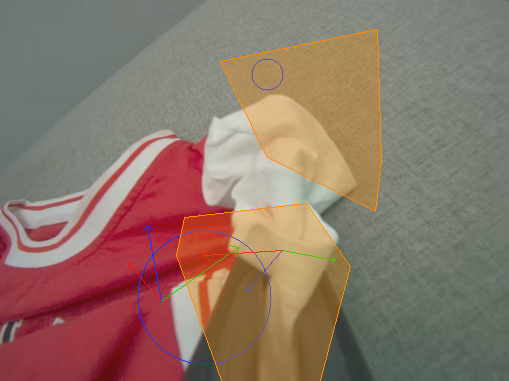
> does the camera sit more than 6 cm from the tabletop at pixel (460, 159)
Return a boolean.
True
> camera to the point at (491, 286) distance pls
7.9 cm.
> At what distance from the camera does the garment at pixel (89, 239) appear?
15.2 cm.
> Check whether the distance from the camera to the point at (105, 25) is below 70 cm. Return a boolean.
True
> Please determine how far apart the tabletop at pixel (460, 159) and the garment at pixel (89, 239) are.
19.0 cm.
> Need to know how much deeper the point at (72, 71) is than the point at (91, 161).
24.1 cm.
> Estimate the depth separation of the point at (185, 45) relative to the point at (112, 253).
8.5 cm.
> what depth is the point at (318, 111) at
13.9 cm.
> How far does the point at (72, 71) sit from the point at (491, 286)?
56.8 cm.
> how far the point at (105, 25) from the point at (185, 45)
27.7 cm.
